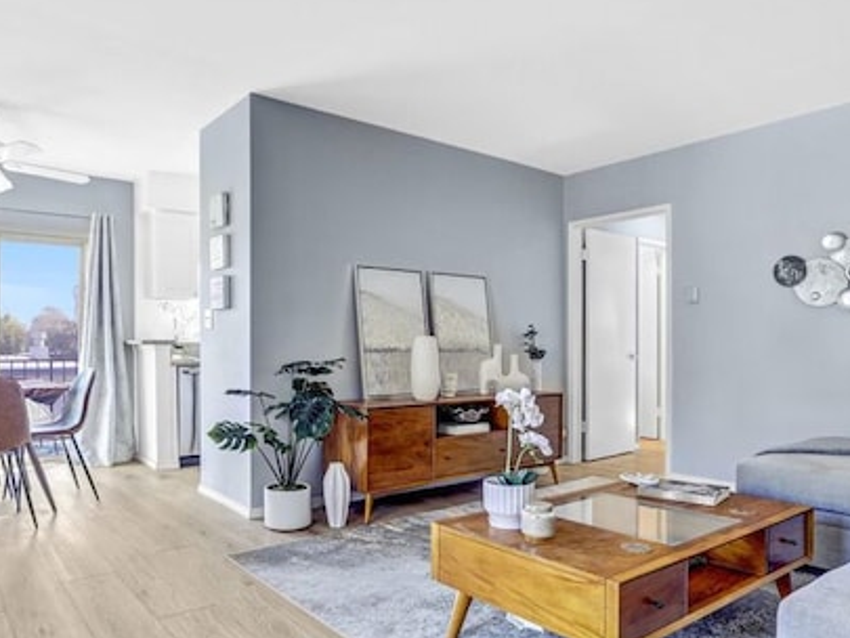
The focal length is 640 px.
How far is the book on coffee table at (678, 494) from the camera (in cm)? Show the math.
Endpoints: (636, 486), (728, 497)
Physical size ~ 37.6 cm
Apparent size = sqrt((728 - 636)**2 + (497 - 486)**2) = 93 px
Depth = focal length * physical size / apparent size = 640 * 37.6 / 93 = 258.8 cm
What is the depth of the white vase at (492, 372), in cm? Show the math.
Endpoints: (495, 343), (489, 394)
Physical size ~ 38.2 cm
Apparent size = sqrt((495 - 489)**2 + (394 - 343)**2) = 51 px
Depth = focal length * physical size / apparent size = 640 * 38.2 / 51 = 479.4 cm
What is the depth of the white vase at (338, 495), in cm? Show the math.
Endpoints: (337, 461), (337, 529)
Physical size ~ 39.1 cm
Apparent size = 529 - 461 = 68 px
Depth = focal length * physical size / apparent size = 640 * 39.1 / 68 = 368.0 cm
